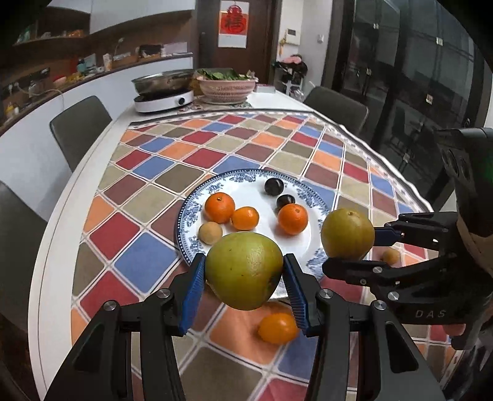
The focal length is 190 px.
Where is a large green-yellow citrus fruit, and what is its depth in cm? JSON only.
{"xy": [244, 274], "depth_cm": 9.5}
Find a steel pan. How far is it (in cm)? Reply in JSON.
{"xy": [163, 81], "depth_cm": 51.1}
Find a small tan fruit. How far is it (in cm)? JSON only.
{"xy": [390, 256], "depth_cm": 20.6}
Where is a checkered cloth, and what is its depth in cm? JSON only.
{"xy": [191, 160], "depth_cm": 36.2}
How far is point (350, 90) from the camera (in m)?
1.339
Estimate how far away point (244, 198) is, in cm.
28.9
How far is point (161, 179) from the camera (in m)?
0.317
